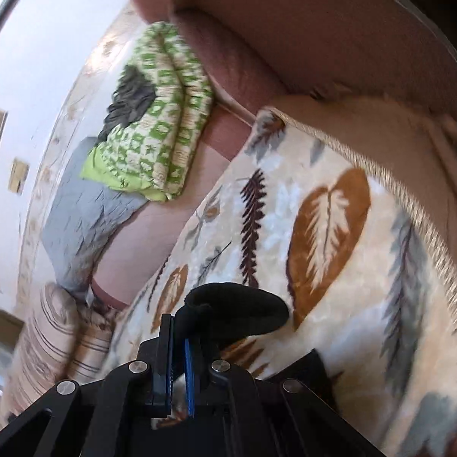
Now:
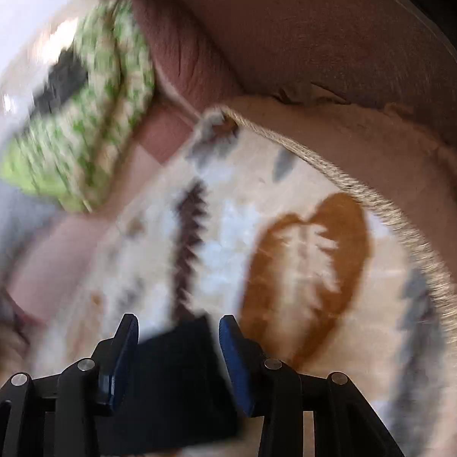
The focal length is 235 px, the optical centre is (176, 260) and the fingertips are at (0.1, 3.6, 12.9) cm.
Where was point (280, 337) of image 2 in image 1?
[315, 267]
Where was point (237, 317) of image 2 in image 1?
[287, 260]
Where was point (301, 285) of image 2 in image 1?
[327, 231]
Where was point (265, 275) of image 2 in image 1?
[304, 229]
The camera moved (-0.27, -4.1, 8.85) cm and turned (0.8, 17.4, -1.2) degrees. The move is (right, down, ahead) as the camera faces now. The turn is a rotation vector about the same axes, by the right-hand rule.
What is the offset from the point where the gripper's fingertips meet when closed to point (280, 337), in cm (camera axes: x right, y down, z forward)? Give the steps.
In image 1: (315, 267)
Lens distortion: too large to triangulate
Depth by eye ≈ 14.5 cm
Right of the camera ≈ 7.3 cm
Down from the camera ≈ 5.4 cm
From the fingertips = (right, down, depth) − fingertips = (7.3, 5.4, 14.5) − (0.1, 3.6, 12.9) = (7.2, 1.8, 1.6) cm
Between the fingers? no
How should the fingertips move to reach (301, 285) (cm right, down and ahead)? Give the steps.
In image 1: (327, 231)
Lens distortion: too large to triangulate
Depth by eye ≈ 15.0 cm
Right of the camera ≈ 9.0 cm
Down from the camera ≈ 1.8 cm
From the fingertips = (right, down, depth) − fingertips = (9.0, 1.8, 15.0) − (0.1, 3.6, 12.9) = (8.9, -1.8, 2.1) cm
Between the fingers? no
